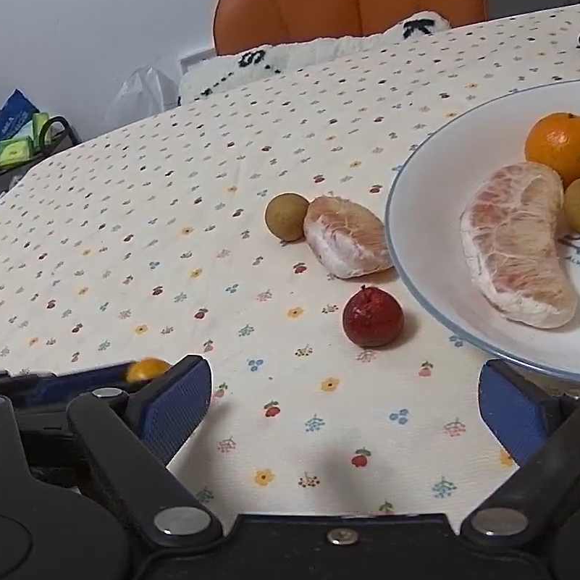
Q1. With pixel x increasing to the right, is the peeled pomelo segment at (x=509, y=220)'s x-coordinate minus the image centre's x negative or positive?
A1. positive

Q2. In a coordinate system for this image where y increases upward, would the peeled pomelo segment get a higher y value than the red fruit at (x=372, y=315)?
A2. yes

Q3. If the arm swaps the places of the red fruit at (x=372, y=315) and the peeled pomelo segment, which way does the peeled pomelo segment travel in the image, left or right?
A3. left

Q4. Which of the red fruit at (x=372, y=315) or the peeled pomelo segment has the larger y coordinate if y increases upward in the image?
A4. the peeled pomelo segment

